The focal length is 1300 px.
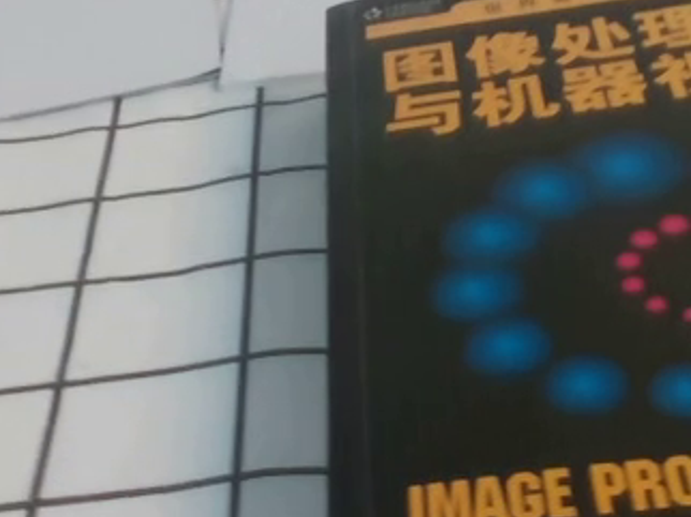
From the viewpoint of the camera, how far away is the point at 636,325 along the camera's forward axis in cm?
27.1

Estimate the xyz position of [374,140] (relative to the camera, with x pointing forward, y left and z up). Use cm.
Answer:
(34.2, -0.8, 3.1)

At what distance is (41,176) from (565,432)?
224 millimetres

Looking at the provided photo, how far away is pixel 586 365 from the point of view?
264mm

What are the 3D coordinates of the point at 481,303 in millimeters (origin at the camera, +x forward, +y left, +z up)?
(284, -30, -10)

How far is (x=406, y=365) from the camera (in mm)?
273

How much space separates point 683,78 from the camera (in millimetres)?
339

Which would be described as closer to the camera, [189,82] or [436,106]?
[436,106]

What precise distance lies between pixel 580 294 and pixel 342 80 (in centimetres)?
11.8

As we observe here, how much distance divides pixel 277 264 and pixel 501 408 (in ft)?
0.386

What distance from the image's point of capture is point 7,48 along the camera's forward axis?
1.597 feet

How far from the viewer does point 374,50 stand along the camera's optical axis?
378mm

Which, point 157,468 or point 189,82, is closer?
point 157,468

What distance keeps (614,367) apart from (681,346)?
0.047 feet

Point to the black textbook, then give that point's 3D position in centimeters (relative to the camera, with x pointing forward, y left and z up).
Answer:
(657, 340), at (26.7, -6.4, -1.7)

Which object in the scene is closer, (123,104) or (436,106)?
(436,106)

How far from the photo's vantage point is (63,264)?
37.8cm

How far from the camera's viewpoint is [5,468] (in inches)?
12.44
